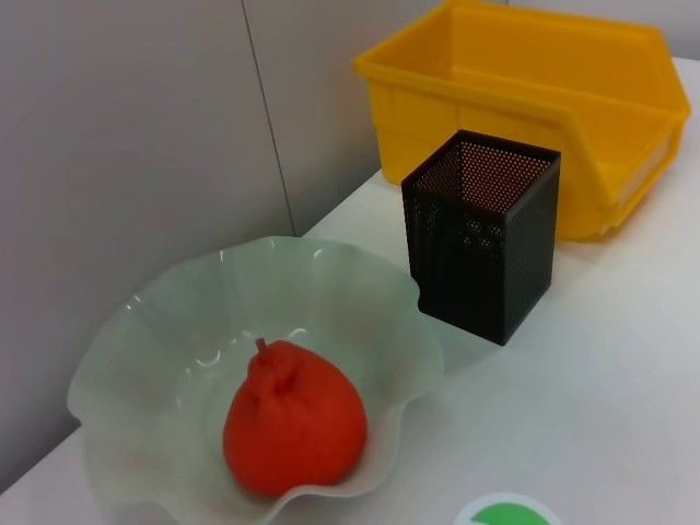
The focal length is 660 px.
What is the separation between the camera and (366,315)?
433 mm

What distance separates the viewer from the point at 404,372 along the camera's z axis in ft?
1.268

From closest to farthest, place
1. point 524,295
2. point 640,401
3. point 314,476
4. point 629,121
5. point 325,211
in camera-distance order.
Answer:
point 314,476 → point 640,401 → point 524,295 → point 629,121 → point 325,211

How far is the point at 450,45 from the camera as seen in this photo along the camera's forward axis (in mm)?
592

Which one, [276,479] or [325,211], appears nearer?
[276,479]

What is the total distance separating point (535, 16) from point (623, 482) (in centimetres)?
36.2

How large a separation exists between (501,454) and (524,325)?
0.333 feet

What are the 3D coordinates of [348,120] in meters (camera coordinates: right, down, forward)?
(0.006, -0.133, 0.611)

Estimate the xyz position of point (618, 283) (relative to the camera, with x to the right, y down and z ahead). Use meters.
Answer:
(0.190, 0.013, 0.462)

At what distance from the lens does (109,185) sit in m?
0.433

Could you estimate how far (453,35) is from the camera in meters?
0.589

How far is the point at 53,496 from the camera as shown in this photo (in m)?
0.398

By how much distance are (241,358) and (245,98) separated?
195 millimetres

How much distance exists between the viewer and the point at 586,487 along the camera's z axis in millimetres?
354

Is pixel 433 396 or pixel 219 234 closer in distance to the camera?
pixel 433 396

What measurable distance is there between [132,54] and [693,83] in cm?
52.8

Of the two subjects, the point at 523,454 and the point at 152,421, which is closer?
the point at 523,454

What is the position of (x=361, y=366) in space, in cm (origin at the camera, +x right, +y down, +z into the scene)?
(1.2, 6.5, 42.9)

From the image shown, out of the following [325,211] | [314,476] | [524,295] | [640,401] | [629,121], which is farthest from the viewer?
[325,211]

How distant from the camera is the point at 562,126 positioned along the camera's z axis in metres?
0.428

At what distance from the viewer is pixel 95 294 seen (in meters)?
0.453

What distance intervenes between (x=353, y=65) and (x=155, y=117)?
15.9 cm

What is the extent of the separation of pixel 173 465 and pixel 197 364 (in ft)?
0.247
